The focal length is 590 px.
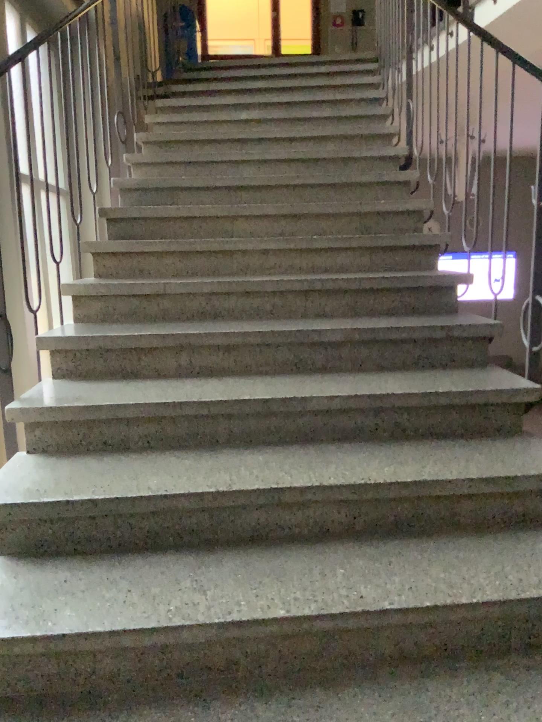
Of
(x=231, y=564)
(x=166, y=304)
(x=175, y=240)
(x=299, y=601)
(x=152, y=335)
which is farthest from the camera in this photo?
(x=175, y=240)

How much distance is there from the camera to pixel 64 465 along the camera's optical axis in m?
1.70

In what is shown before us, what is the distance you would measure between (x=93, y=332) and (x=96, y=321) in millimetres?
219

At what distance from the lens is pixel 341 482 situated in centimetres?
156

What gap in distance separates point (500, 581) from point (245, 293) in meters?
1.42

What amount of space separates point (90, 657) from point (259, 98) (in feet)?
12.7

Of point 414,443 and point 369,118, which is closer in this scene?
point 414,443

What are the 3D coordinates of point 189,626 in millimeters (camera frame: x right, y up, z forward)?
(-170, -575, 1251)

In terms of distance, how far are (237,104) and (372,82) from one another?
100 centimetres

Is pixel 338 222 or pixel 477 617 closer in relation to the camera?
pixel 477 617

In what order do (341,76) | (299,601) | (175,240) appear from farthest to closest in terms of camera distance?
(341,76)
(175,240)
(299,601)

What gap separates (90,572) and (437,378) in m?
1.21

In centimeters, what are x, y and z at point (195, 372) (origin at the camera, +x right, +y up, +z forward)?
(-27, -7, 210)

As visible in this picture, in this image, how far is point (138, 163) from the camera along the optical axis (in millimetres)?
3471

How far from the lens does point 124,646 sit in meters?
1.27

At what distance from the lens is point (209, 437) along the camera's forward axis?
1836 mm

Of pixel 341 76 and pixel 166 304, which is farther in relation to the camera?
pixel 341 76

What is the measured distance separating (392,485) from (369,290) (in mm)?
1007

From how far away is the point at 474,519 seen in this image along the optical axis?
1.60 m

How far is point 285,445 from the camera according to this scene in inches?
71.1

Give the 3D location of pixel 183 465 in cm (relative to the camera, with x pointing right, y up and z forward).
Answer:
(-24, -31, 165)

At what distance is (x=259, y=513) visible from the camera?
1555 millimetres

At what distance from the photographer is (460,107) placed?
2.48 metres
